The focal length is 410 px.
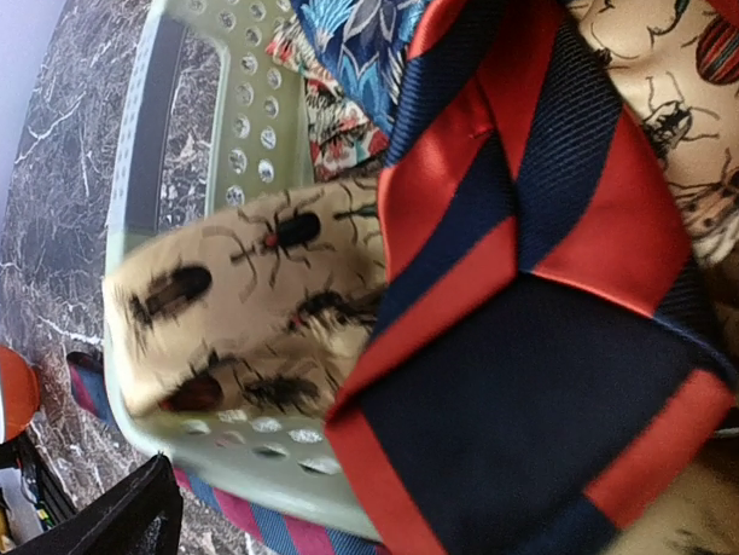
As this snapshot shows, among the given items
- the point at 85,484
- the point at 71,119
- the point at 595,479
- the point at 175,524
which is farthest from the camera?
the point at 71,119

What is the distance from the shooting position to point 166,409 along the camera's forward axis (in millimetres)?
102

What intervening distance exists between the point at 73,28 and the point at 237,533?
2.027 feet

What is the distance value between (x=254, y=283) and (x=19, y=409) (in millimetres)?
420

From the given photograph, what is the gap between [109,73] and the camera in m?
0.300

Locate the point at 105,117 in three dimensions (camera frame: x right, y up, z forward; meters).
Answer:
(-0.229, 0.139, 0.291)

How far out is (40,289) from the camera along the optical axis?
1.144ft

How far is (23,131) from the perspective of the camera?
45.3cm

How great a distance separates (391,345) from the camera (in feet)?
0.287

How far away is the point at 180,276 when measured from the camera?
0.101 m

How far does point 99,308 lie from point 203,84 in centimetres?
18.6

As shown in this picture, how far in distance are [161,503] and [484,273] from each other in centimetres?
9.4

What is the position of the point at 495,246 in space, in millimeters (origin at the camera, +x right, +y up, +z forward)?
(27, 7, 86)

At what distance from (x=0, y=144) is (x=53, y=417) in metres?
0.457

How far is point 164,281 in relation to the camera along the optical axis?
9.9 cm

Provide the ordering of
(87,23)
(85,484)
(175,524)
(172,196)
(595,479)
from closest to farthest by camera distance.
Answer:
1. (595,479)
2. (175,524)
3. (172,196)
4. (85,484)
5. (87,23)

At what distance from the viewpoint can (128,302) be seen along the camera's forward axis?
0.319 ft

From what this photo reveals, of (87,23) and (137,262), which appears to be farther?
(87,23)

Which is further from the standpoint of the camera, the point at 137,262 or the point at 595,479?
the point at 137,262

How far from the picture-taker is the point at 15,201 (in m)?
0.438

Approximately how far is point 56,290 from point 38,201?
0.142m

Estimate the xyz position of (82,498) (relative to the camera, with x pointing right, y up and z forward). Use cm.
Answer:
(-28.1, -22.1, 30.0)

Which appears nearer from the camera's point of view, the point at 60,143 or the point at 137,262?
the point at 137,262
